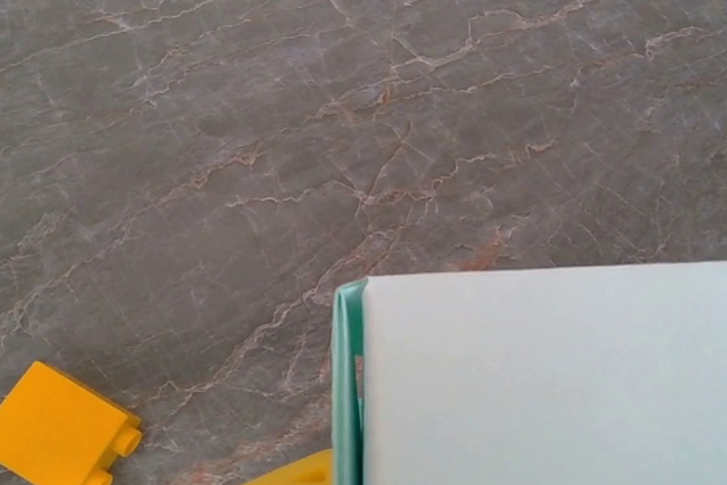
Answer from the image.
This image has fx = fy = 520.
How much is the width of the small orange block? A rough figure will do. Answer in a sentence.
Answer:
The true width of the small orange block is 0.04 metres.
